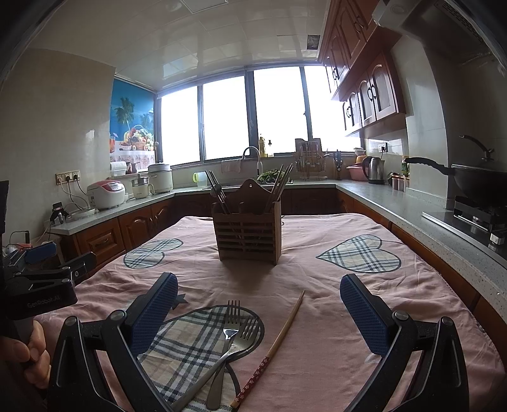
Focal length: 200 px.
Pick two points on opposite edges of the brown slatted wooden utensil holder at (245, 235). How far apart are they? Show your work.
Physical size: about 18.9 cm
Opposite edges: (246, 180), (246, 259)
Size in the image = 259 - 180 = 79 px
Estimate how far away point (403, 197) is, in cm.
78.9
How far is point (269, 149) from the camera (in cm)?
207.4
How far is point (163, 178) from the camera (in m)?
1.78
